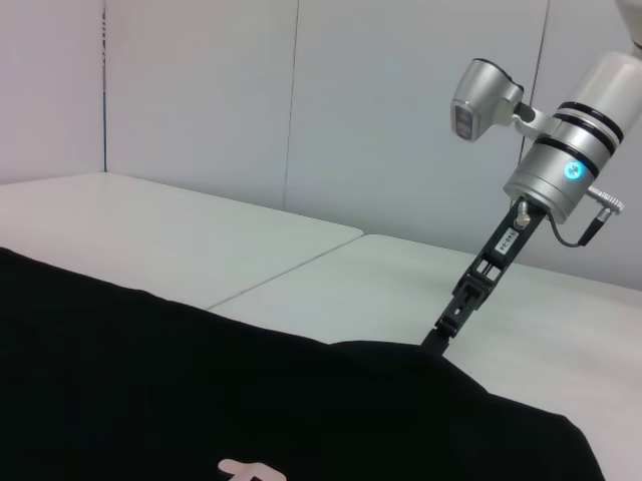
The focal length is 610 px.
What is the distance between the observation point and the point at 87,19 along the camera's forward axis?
1.030m

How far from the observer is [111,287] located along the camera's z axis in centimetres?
62.9

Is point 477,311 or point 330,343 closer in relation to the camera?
point 330,343

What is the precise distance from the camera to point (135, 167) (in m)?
1.119

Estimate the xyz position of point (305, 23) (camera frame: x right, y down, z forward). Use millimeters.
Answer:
(-13, -335, 933)

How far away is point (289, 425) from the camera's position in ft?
1.383

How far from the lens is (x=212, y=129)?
1.041 m

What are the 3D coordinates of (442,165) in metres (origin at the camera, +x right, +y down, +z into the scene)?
(0.190, -0.116, 0.904)

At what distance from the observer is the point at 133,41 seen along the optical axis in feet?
3.453

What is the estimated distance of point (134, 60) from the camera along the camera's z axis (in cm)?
106.0

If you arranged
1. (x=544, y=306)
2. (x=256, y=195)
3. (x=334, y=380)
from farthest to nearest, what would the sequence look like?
(x=256, y=195)
(x=544, y=306)
(x=334, y=380)

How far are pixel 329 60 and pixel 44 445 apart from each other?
70.8 centimetres

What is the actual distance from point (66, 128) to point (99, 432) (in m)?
0.777

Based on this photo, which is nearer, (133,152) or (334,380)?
(334,380)

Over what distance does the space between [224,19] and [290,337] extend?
637 millimetres

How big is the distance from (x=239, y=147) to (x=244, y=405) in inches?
25.84

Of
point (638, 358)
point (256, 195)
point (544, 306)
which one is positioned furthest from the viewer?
point (256, 195)

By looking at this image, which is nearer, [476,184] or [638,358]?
[638,358]

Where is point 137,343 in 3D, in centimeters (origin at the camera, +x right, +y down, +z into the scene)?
(-15.0, 8.5, 52.3)

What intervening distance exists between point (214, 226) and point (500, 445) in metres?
0.566

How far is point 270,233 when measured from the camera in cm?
88.4

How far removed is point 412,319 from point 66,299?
345 millimetres

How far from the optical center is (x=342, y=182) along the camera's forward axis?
0.975m
